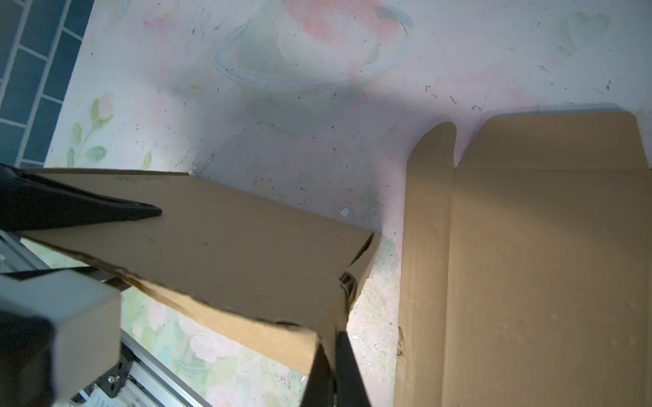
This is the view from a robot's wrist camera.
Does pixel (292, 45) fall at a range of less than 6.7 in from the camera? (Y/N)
N
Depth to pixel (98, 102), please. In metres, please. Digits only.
0.400
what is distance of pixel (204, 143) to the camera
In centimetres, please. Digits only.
33.7
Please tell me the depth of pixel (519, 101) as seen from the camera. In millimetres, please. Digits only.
236
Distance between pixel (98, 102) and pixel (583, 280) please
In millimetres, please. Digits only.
709
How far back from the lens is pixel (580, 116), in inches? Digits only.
8.3
